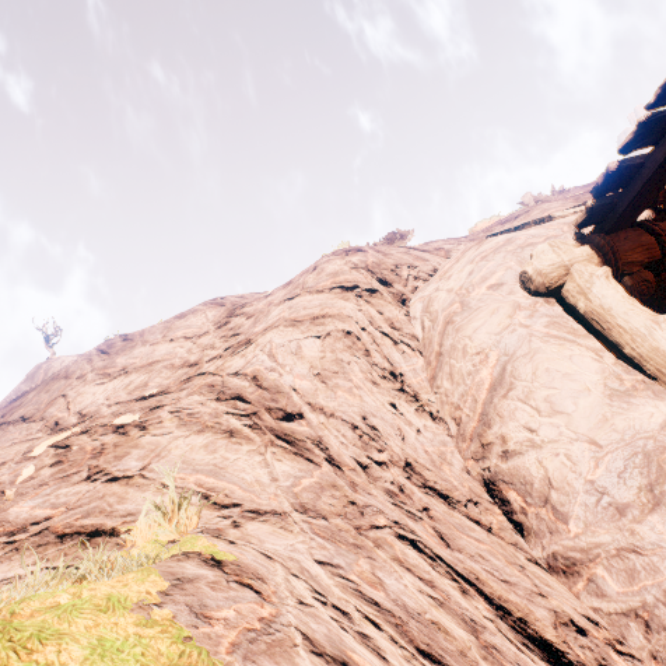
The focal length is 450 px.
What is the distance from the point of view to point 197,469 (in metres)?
2.96

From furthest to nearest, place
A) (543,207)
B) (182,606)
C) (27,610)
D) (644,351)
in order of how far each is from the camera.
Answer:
(543,207), (644,351), (182,606), (27,610)

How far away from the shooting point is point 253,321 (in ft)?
21.8

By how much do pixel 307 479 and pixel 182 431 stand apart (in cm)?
127

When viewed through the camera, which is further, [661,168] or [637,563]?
[661,168]

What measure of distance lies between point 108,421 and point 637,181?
215 inches

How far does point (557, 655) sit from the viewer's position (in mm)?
2052

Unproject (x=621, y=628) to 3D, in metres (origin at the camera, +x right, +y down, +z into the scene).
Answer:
(1.64, 1.68, 2.43)

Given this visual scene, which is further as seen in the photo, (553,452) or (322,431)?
(322,431)

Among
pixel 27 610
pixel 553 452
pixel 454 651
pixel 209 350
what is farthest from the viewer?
pixel 209 350

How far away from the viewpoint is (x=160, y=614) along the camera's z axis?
3.53 feet

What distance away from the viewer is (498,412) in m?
3.53

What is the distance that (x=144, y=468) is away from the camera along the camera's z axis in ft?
9.99

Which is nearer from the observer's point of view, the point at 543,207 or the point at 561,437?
the point at 561,437

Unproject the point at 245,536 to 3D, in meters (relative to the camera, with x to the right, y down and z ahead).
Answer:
(-0.42, 0.97, 2.08)

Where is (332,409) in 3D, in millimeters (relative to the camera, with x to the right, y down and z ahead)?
(-5, 721, 4127)

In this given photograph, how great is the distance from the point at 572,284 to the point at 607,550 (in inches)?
95.6

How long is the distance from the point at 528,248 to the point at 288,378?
9.43 feet

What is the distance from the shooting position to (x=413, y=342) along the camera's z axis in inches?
197

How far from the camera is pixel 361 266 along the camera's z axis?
6539 millimetres

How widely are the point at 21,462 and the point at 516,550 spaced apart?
4174mm

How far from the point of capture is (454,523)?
3031 millimetres

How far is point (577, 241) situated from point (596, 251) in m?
0.25
